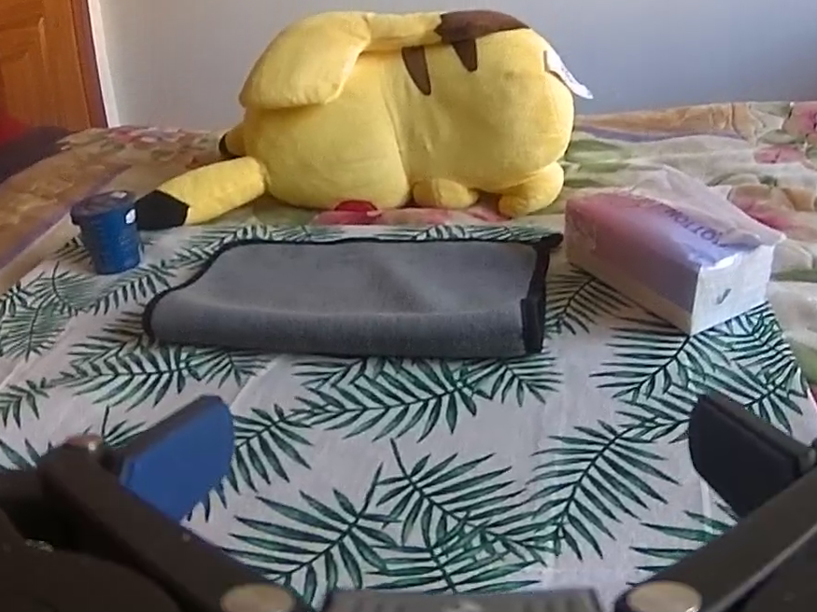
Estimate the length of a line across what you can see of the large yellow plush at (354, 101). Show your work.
Actual size: about 21.7 cm
Edge pixels: (351, 12), (359, 200)
Size in the image = sqrt((359 - 351)^2 + (200 - 12)^2) = 188 px
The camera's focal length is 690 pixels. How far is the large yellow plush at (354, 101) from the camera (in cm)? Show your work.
Distance = focal length * actual size / size in the image = 690 * 21.7 / 188 = 79.6 cm
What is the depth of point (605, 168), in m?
0.836
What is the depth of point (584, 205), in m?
0.549
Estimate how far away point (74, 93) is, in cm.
177.4
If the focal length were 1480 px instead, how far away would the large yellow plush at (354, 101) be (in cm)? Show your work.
Distance = focal length * actual size / size in the image = 1480 * 21.7 / 188 = 170.8 cm
